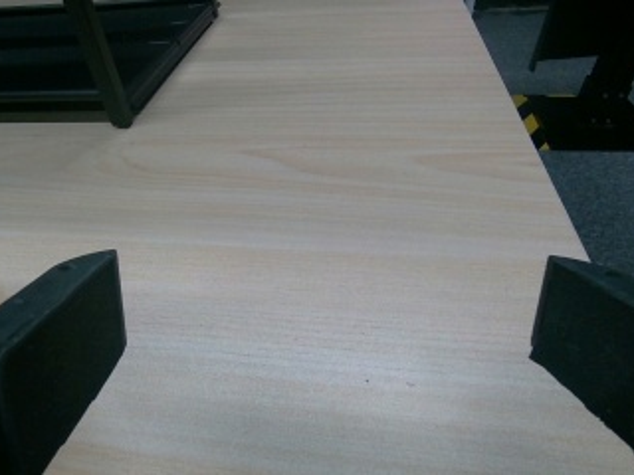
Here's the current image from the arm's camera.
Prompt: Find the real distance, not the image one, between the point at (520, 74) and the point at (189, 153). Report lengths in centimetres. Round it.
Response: Around 200 cm

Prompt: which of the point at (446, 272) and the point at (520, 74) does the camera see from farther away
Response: The point at (520, 74)

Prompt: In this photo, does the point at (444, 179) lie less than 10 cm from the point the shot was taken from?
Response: No

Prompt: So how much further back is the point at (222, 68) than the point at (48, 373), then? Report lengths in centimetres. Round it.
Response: Around 31 cm

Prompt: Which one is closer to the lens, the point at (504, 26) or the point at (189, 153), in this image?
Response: The point at (189, 153)

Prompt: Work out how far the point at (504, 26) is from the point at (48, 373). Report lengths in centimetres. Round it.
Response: Around 278 cm

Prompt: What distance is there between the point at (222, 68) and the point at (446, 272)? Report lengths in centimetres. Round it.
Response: Around 28 cm

